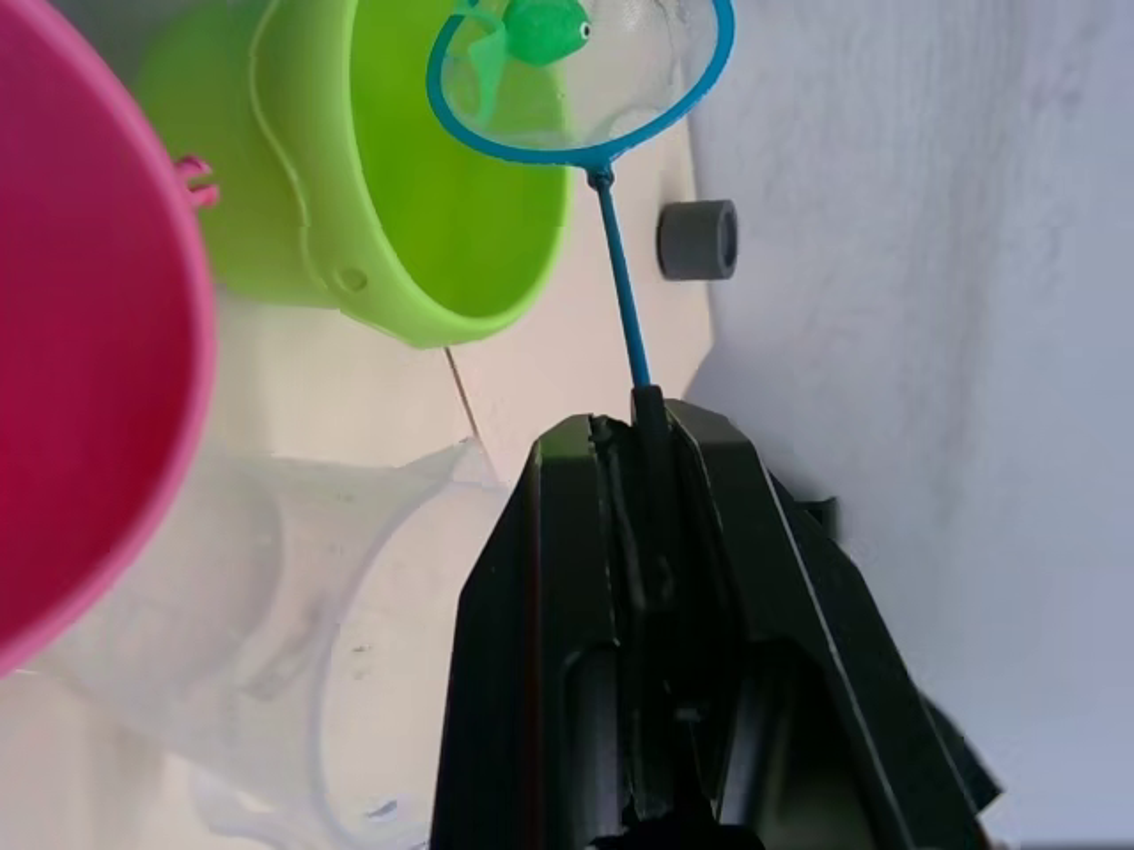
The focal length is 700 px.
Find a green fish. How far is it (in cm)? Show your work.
Position in the image: (541, 27)
Edge pixels: (472, 65), (586, 42)
Size in the image = √((586 - 472)² + (65 - 42)²) = 116 px
Actual size ≈ 2.8 cm
Depth = focal length × actual size / size in the image = 700 × 2.8 / 116 = 16.9 cm
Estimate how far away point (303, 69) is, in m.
0.155
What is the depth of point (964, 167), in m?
0.568
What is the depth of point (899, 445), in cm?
75.8
